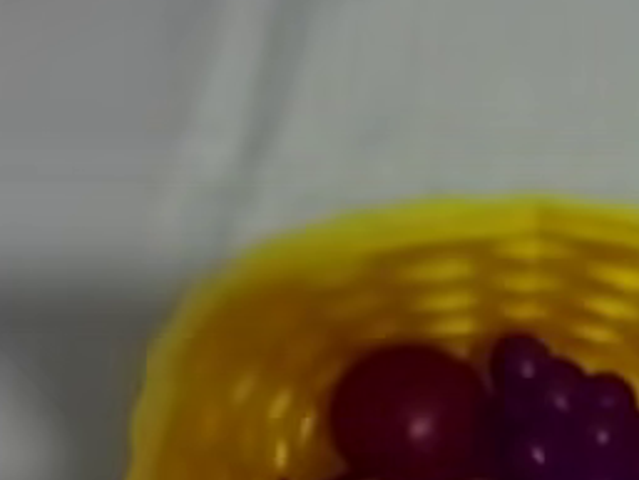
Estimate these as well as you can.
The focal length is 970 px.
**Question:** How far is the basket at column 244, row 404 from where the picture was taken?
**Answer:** 27.6 cm

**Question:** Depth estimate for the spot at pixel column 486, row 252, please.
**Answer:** 24.8 cm

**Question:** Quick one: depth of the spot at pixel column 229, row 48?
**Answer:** 38.1 cm

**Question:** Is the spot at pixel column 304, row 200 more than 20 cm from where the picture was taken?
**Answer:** yes

